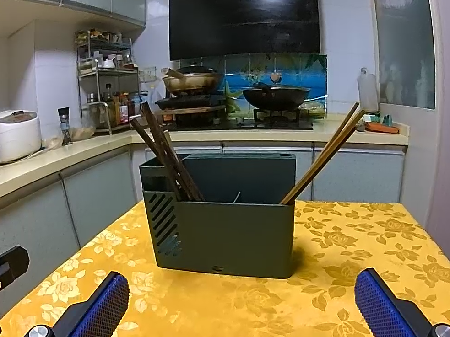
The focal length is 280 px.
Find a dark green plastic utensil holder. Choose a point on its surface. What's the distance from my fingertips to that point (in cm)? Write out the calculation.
Where the fingertips would meet: pixel (243, 274), depth ≈ 12.9 cm
Dark green plastic utensil holder: pixel (217, 235), depth ≈ 38.0 cm
Forward = object depth - fingertip depth = 38.0 - 12.9 = 25.1 cm
Right of the fingertips ≈ -3.4 cm
Down from the fingertips ≈ 1.6 cm
Total distance = sqrt(forward^2 + right^2 + down^2) = sqrt(25.1^2 + (-3.4)^2 + 1.6^2) = 25.4 cm
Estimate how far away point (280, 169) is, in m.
0.38
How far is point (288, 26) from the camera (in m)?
1.28
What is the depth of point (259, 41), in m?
1.34
